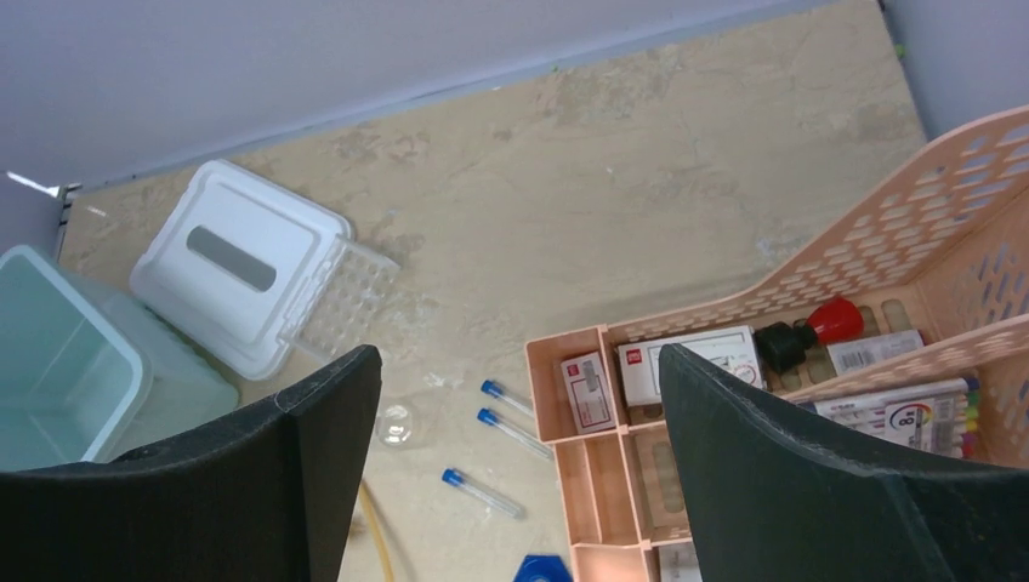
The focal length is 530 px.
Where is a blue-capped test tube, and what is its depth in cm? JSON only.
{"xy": [455, 478], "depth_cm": 50.1}
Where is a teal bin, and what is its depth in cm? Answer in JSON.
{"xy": [108, 387], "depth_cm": 66.6}
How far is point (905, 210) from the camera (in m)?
0.283
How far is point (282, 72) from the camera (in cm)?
61.8
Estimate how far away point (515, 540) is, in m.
0.478
